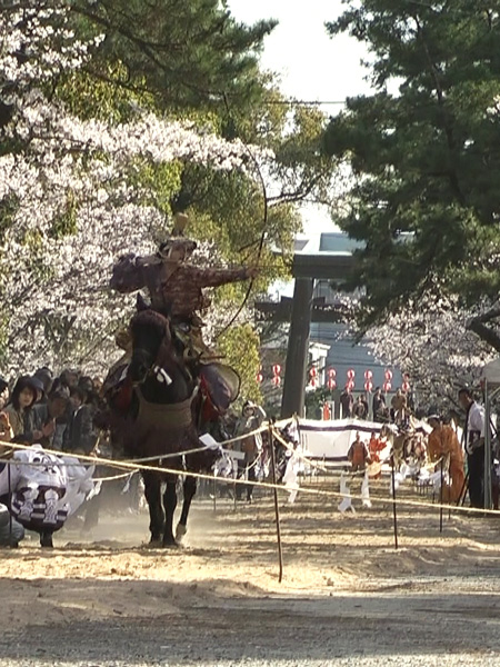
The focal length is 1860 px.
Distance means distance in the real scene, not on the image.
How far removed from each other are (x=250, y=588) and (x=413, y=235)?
17.3 m

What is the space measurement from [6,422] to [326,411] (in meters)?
45.9

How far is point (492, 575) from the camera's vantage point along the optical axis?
607 inches

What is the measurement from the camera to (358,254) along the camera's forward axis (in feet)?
107

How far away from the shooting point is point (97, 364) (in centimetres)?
4212

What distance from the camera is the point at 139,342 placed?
15969 mm

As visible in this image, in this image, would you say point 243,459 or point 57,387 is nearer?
point 57,387

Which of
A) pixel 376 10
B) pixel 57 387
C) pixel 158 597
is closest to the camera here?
pixel 158 597

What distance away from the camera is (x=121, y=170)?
3397 cm

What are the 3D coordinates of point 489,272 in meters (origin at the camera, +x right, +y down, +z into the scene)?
(3.79, -0.96, 29.47)

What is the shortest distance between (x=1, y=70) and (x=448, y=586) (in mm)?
14917

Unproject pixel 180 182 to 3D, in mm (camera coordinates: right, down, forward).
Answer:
(-1612, -3495, 43250)

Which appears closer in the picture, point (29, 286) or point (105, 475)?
point (105, 475)

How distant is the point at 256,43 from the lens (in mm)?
25594

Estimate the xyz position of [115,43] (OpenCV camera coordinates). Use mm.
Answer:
(-1924, -4124, 26547)

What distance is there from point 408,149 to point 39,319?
12.6 meters

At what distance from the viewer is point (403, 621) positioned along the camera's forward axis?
11.1 metres

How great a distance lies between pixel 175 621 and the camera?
10891mm

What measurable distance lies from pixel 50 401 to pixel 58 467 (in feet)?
3.82

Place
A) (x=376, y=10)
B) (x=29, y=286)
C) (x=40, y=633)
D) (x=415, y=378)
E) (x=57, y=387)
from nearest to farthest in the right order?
(x=40, y=633) → (x=57, y=387) → (x=376, y=10) → (x=29, y=286) → (x=415, y=378)

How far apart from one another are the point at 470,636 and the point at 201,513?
51.0ft

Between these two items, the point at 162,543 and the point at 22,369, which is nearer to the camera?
the point at 162,543

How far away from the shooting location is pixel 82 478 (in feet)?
57.6
